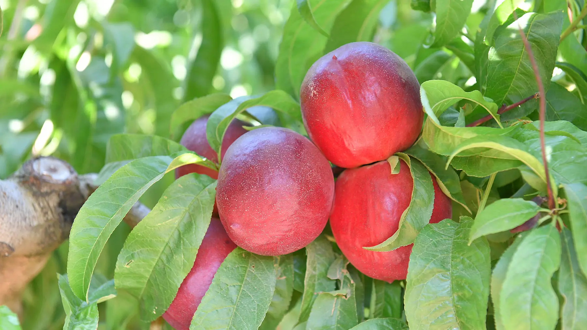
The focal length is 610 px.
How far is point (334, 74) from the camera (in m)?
0.365
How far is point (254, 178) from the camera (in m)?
0.355
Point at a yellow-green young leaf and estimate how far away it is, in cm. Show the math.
Pixel: (166, 244)
Edge pixels: (141, 318), (202, 174)
Size in the image = √((202 - 141)² + (318 - 174)²) = 156 px
Real size ≈ 9.7 cm
Distance from the camera = focal length · real size / size in the image = 610 · 9.7 / 156 = 37.9 cm
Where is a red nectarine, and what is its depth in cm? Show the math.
Pixel: (273, 192)
Edge pixels: (272, 255), (276, 127)
Size in the image = √((276 - 272)² + (255 - 127)²) = 128 px
Real size ≈ 7.6 cm
Distance from the camera = focal length · real size / size in the image = 610 · 7.6 / 128 = 36.2 cm
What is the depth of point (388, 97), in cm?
35.8
